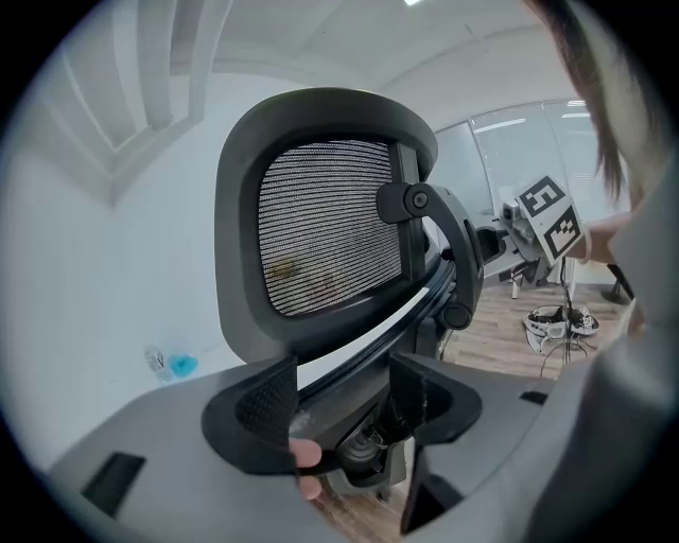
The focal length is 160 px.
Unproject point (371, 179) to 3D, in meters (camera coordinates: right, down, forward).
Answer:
(0.023, -0.069, 0.109)

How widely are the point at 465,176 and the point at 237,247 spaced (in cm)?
268.7

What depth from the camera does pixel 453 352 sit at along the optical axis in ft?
3.52

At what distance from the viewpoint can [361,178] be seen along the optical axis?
0.349 feet

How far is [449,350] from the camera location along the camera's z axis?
111.3cm

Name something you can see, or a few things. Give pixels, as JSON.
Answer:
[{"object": "mesh", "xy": [329, 223]}]

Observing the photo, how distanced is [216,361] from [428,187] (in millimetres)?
1011

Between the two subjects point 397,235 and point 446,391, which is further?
point 397,235

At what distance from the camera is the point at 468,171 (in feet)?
5.23

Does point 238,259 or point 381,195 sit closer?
point 238,259

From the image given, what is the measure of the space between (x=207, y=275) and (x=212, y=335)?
0.30 m

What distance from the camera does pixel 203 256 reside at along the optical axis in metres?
0.62

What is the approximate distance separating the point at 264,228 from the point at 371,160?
9.2cm

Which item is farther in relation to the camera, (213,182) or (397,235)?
(213,182)

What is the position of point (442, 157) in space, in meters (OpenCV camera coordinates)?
(1.453, -1.638, 1.759)

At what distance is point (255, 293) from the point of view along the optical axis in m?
0.09

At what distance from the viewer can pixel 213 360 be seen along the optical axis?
621mm

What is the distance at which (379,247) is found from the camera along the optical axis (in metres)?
0.12
